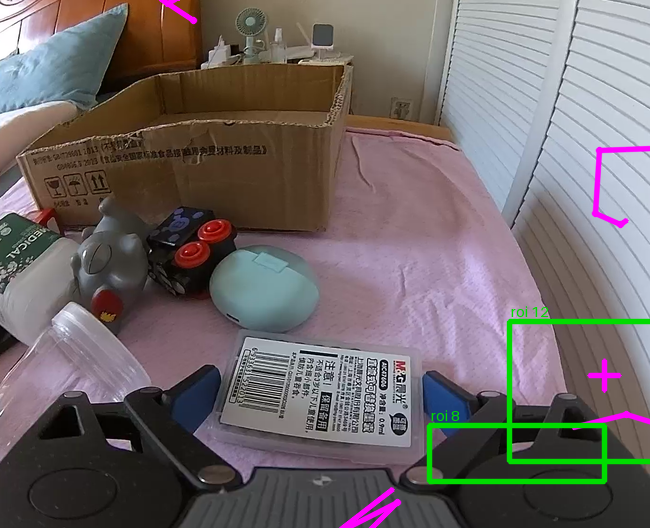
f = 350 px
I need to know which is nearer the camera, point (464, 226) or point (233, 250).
Point (233, 250).
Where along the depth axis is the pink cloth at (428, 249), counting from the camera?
22.6 centimeters.
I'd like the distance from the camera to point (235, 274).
17.4 centimeters.
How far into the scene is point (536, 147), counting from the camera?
47.5 centimeters.
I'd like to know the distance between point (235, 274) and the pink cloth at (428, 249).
12.5 centimeters.
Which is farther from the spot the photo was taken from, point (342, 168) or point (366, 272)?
Point (342, 168).
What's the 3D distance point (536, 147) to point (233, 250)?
51.4 centimeters.
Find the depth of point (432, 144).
37.0 centimeters.
